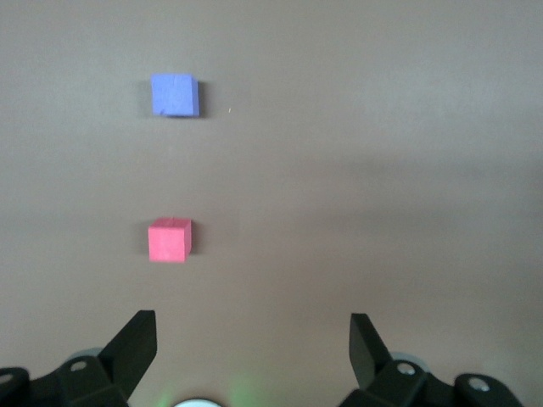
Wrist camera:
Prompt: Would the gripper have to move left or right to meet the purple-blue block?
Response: left

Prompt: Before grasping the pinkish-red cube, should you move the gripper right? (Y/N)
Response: N

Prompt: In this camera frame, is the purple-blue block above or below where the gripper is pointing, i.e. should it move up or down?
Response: up

